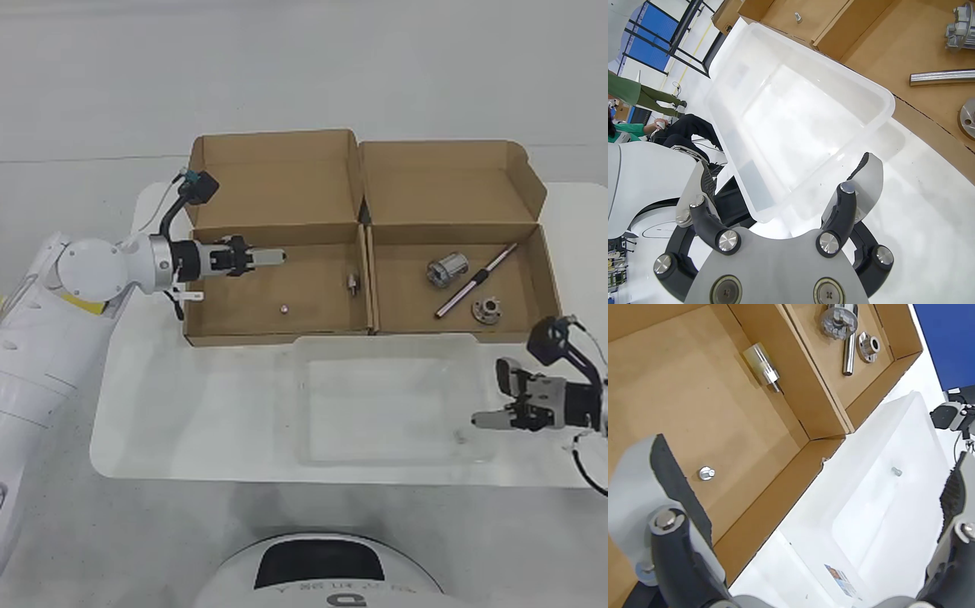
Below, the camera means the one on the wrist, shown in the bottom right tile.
Who's farther from the camera here, the small bolt near [705, 473] or the short steel cylinder near [761, 366]?
short steel cylinder

For the log: distance between the spot at [850, 327] and the short steel cylinder near [761, 366]? Measure in inches.
6.9

Give me the range from the camera to the ribbed hub near [836, 316]. Measure in inches.
15.1

From this vantage point, how far off is the spot at [970, 360]? Measure in inches.
35.1

I want the one farther from the camera, the spot at [855, 357] or the spot at [782, 326].
spot at [855, 357]

Depth check: which is nearer the camera, the spot at [850, 327] or the spot at [688, 438]?
spot at [688, 438]

How far does the spot at [712, 475] lie from the point of view of this shot? Measure in inches.
10.8

